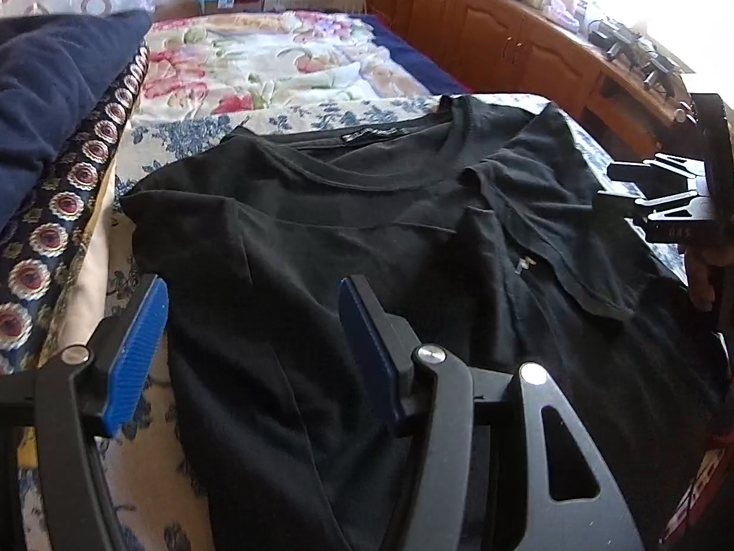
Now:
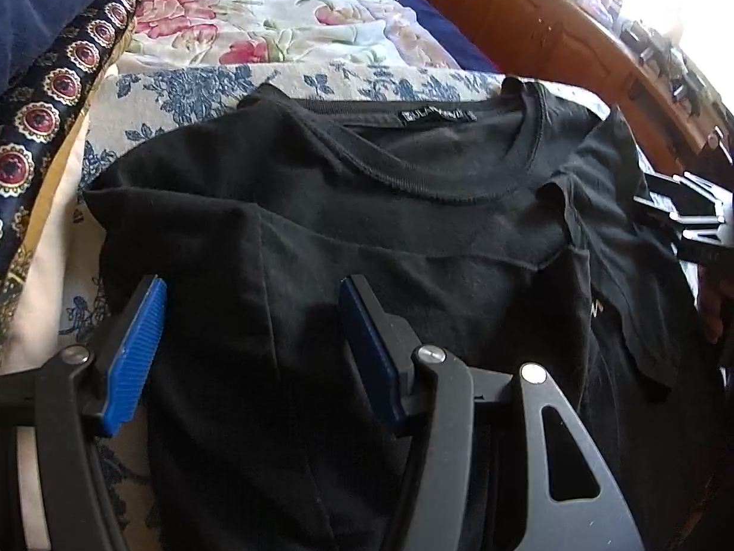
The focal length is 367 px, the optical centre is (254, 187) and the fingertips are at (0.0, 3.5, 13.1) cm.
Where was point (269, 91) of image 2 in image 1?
[241, 131]
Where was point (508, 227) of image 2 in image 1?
[430, 205]
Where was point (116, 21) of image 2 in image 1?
[131, 88]
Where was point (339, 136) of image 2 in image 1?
[292, 156]
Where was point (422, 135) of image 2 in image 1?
[359, 149]
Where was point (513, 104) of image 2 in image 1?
[445, 117]
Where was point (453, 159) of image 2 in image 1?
[385, 163]
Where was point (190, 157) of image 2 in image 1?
[188, 177]
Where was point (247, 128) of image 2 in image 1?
[226, 157]
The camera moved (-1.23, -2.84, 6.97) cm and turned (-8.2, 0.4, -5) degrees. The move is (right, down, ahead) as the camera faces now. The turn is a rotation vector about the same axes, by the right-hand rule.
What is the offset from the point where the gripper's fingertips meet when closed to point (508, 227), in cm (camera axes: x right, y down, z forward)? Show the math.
Match in image 1: (430, 205)
Lens distortion: too large to triangulate
Depth ~ 14.2 cm
Right of the camera ~ 12.0 cm
Down from the camera ~ 1.9 cm
From the fingertips = (right, down, depth) - fingertips = (12.0, 1.9, 14.2) - (0.0, 3.5, 13.1) = (12.0, -1.6, 1.1) cm
Between the fingers? no
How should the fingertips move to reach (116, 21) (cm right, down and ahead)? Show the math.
Match in image 1: (131, 88)
Lens distortion: too large to triangulate
Depth ~ 14.6 cm
Right of the camera ~ -6.3 cm
Down from the camera ~ -7.6 cm
From the fingertips = (right, down, depth) - fingertips = (-6.3, -7.6, 14.6) - (0.0, 3.5, 13.1) = (-6.3, -11.1, 1.5) cm
Between the fingers? no
